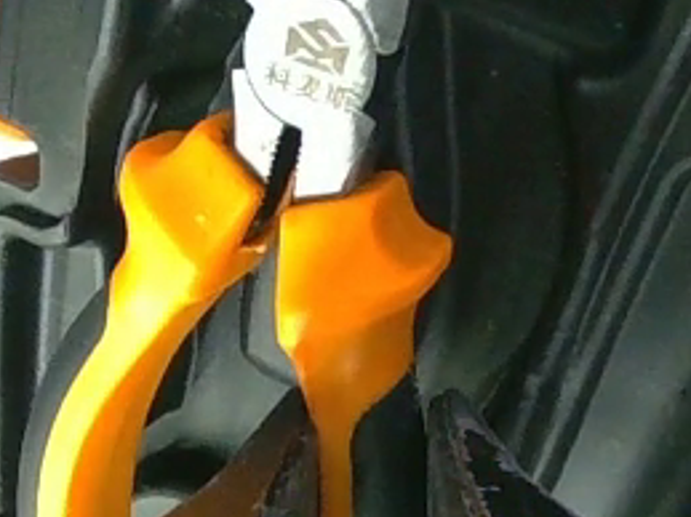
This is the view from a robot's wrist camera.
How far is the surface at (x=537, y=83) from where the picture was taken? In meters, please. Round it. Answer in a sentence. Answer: From where the picture was taken, the surface at (x=537, y=83) is about 0.13 meters away.
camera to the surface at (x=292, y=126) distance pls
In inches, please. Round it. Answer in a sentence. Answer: In camera coordinates, the surface at (x=292, y=126) has a depth of 5 inches.
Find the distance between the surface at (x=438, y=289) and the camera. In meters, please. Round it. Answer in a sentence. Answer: From the viewpoint of this photo, the surface at (x=438, y=289) is 0.15 meters away.
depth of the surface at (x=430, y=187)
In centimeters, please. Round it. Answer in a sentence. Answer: From the viewpoint of this photo, the surface at (x=430, y=187) is 13 centimeters away.
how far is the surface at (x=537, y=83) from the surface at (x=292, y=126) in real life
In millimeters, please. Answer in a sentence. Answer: The Euclidean distance from the surface at (x=292, y=126) to the surface at (x=537, y=83) measures 33 millimeters.
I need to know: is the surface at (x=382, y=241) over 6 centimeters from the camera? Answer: Yes.
